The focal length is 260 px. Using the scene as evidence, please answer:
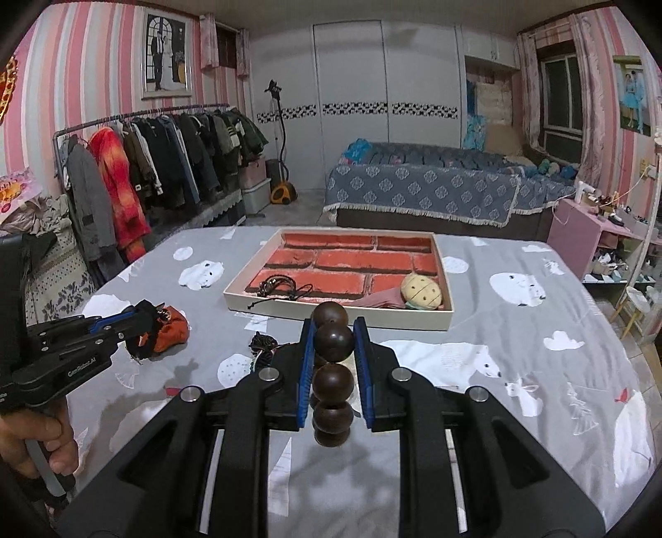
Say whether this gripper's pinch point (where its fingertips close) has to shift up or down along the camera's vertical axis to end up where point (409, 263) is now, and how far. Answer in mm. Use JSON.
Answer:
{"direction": "up", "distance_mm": 36}

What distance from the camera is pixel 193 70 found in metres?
1.86

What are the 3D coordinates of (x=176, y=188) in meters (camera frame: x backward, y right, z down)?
(-1.544, -1.113, -0.539)

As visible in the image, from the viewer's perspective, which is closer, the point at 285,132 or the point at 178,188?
the point at 178,188

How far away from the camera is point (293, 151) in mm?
3397

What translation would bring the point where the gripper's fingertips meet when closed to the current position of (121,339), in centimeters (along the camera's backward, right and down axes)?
(-3.0, -18.2, 2.9)

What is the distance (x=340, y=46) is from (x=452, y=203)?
278.2cm

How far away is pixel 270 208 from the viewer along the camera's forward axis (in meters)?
3.10

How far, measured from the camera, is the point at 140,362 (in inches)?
10.85

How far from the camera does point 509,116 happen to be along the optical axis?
2.49m

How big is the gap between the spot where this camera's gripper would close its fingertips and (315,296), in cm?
26.8

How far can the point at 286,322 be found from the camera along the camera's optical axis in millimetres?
352

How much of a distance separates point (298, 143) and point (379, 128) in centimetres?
115.4

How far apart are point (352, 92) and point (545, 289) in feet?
11.21

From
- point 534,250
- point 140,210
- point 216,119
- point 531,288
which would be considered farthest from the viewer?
point 216,119

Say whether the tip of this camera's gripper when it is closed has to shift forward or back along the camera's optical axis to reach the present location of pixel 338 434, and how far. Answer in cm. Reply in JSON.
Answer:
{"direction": "back", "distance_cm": 1.9}

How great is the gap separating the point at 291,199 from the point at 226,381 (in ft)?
10.40

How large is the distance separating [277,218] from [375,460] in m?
2.80

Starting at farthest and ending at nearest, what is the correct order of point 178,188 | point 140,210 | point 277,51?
point 277,51 → point 178,188 → point 140,210

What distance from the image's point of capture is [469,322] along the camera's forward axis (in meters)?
0.31

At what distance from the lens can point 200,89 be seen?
2088mm

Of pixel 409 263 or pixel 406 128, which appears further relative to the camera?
pixel 406 128

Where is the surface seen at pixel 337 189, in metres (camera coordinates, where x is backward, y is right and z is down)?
(-1.558, 0.046, -0.463)

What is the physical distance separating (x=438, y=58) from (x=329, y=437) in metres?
3.81

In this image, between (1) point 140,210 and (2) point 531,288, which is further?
(1) point 140,210

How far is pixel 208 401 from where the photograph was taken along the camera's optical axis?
0.06 metres

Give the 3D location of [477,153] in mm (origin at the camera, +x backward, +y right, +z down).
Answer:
(-2634, 1865, -1394)
